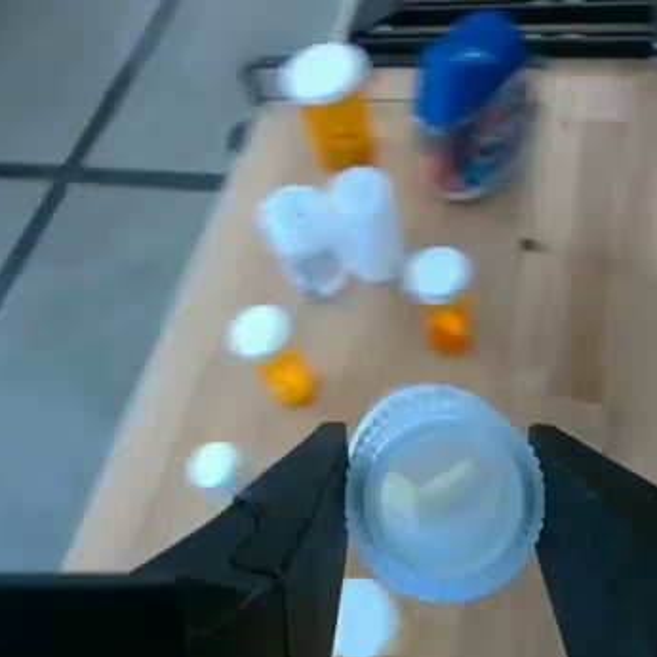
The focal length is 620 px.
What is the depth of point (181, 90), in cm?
214.4
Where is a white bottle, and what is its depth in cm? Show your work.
Pixel: (440, 494)
Edge pixels: (445, 385), (445, 600)
Apparent size = 600 - 385 = 215 px
Actual size ≈ 3.2 cm
Depth = focal length × actual size / apparent size = 620 × 3.2 / 215 = 9.2 cm
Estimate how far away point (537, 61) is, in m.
0.635
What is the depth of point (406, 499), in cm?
9.2
